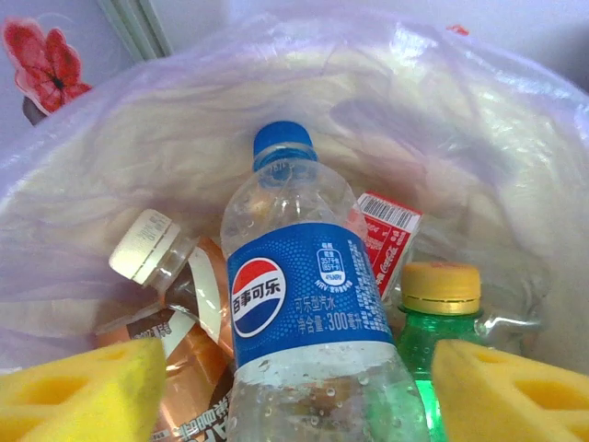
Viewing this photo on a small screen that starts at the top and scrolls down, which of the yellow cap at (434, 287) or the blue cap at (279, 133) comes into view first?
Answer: The blue cap.
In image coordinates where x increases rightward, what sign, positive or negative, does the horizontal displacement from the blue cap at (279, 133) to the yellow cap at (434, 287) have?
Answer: Positive.
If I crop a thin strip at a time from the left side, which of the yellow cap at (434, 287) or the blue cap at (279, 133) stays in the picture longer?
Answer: The yellow cap.
